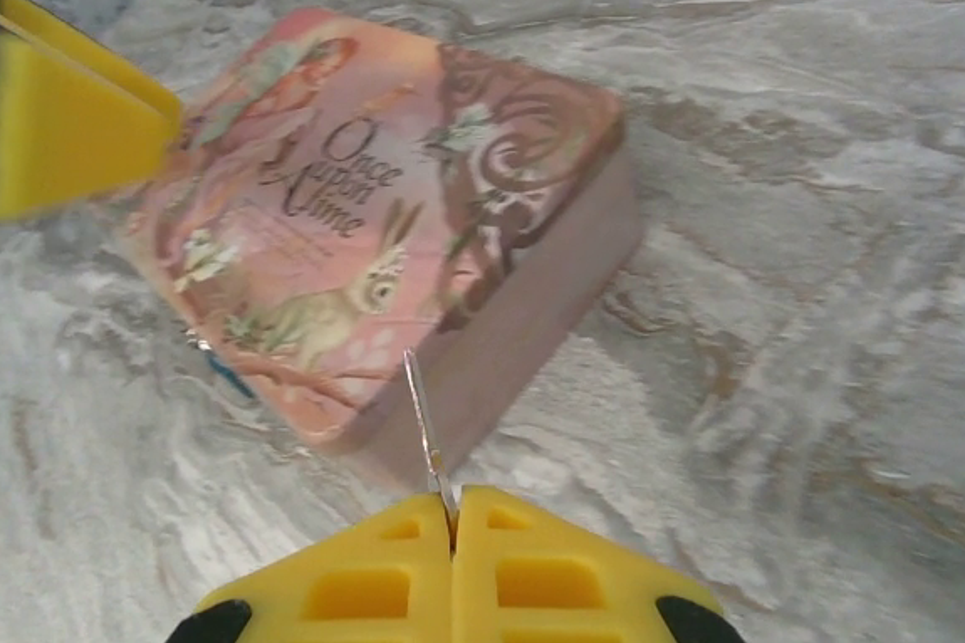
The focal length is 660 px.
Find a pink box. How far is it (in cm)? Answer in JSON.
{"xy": [391, 193], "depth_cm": 27.4}
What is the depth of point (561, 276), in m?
0.27
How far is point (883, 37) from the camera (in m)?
0.33
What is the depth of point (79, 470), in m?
0.37
